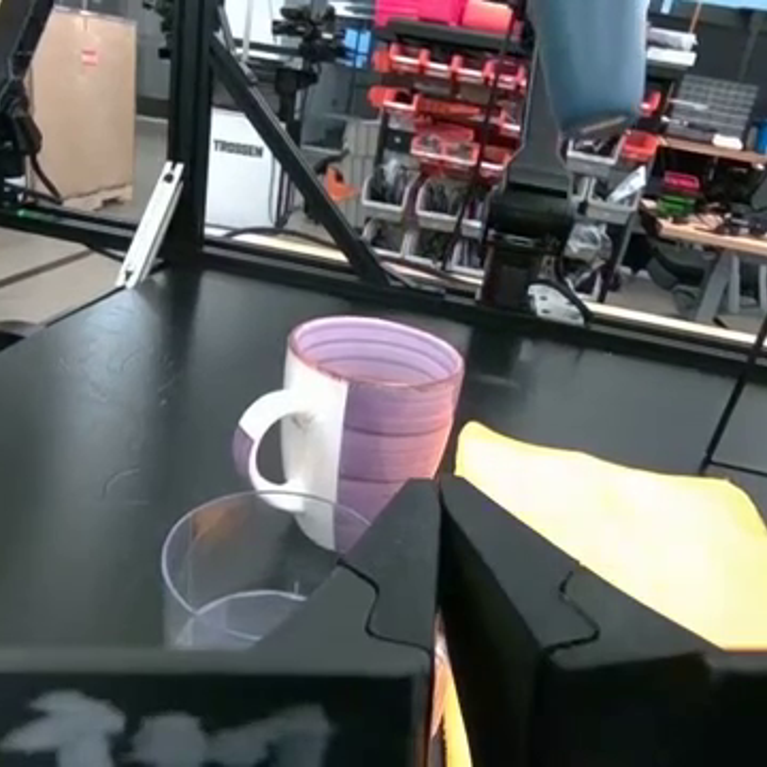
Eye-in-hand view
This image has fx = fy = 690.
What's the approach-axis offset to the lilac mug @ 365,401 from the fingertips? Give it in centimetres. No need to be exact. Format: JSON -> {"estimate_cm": 19}
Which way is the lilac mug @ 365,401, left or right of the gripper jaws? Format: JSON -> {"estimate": "left"}
